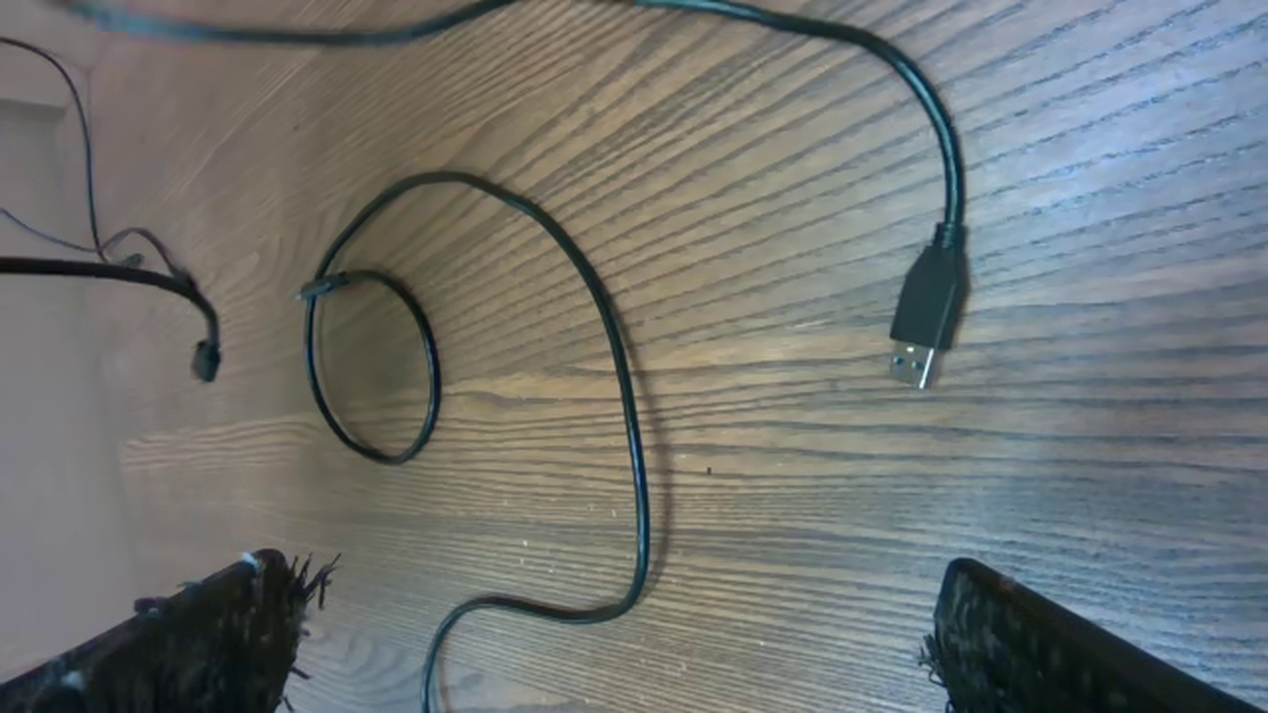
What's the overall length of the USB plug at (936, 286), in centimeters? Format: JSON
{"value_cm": 4.8}
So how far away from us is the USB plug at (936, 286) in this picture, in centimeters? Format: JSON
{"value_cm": 19.2}
